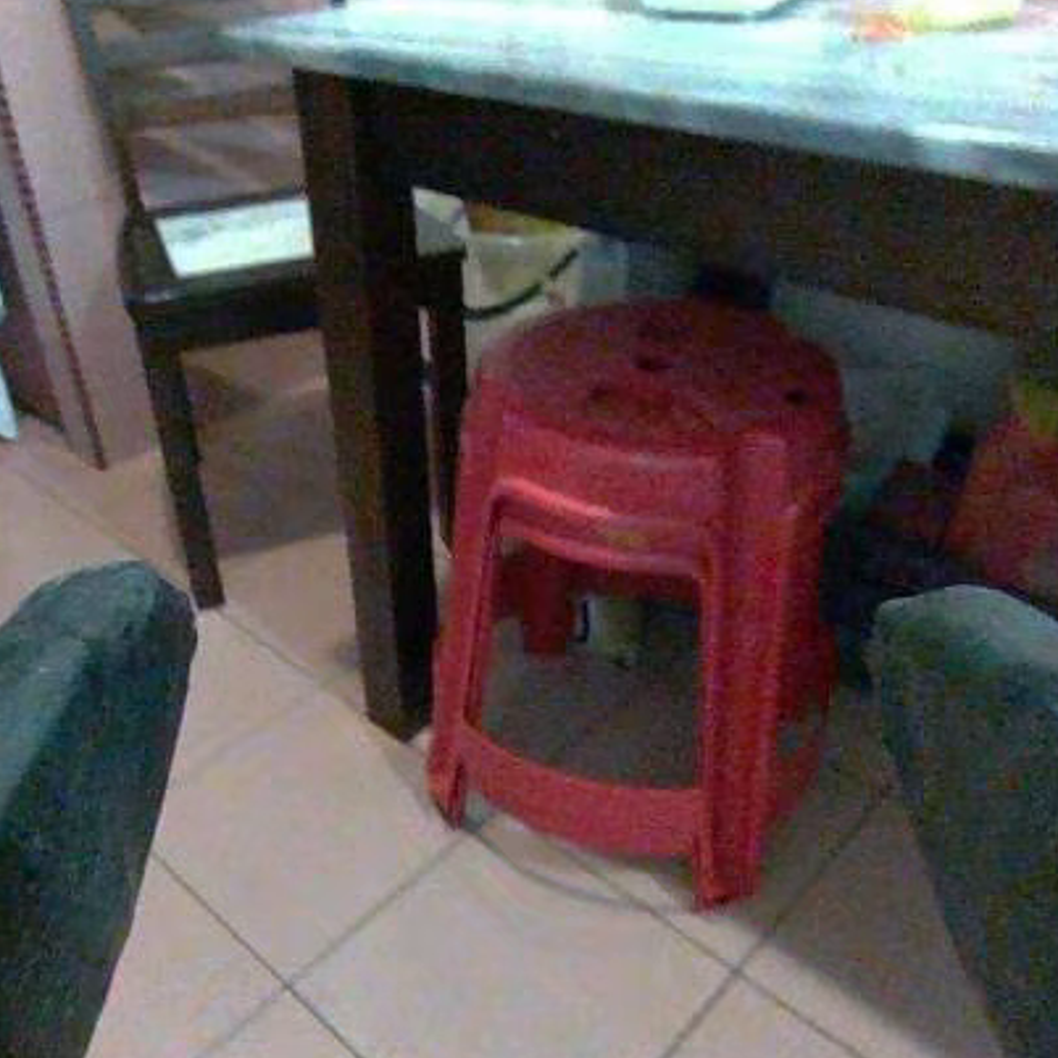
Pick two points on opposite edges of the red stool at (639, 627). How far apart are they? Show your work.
Real size ≈ 46.7 cm
Edges: (613, 851), (678, 304)
Size in the image = √((678 - 613)² + (851 - 304)²) = 551 px
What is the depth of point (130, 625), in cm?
8.5
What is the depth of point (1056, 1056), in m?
0.074
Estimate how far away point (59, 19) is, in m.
1.307
